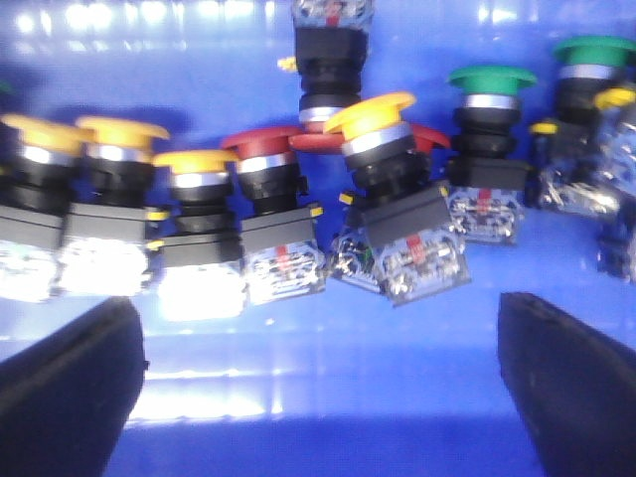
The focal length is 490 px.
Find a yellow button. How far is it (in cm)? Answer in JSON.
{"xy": [376, 113], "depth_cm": 18.9}
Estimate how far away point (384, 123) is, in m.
0.190
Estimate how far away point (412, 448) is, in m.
0.243
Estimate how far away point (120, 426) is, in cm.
9.9
